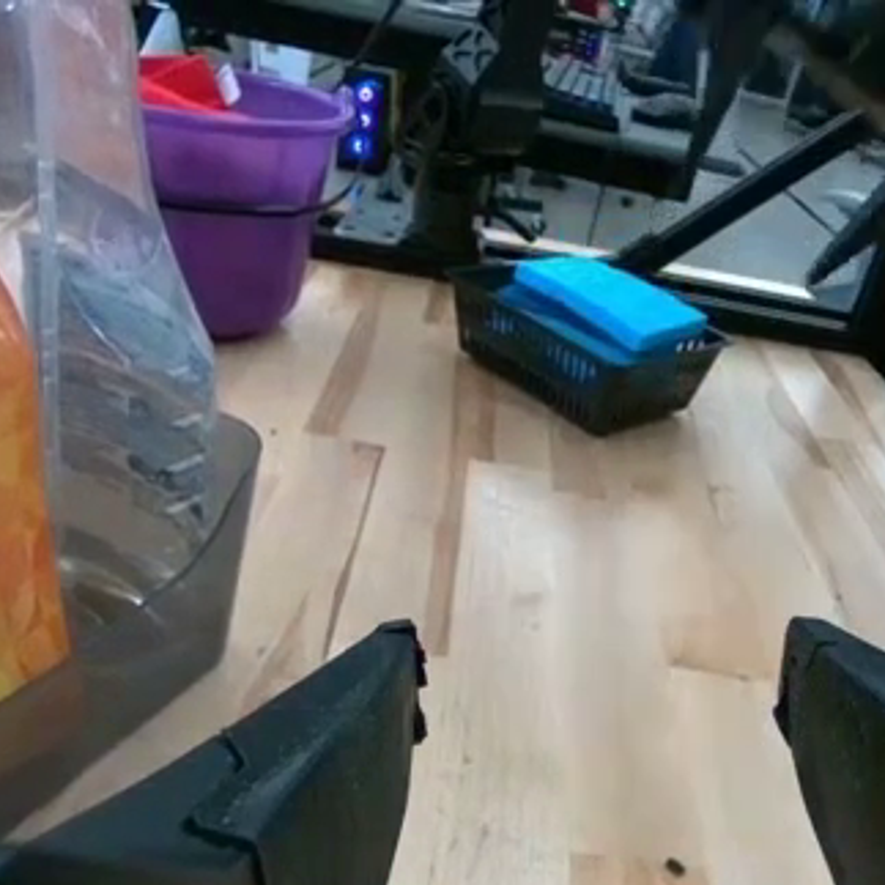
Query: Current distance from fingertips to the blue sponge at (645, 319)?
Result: Approximately 42.9 cm
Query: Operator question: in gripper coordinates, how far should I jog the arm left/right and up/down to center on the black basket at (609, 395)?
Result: Right by 3.4 cm, down by 5.9 cm
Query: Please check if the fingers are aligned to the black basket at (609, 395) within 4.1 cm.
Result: No
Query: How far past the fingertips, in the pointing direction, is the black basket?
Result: Approximately 39.5 cm
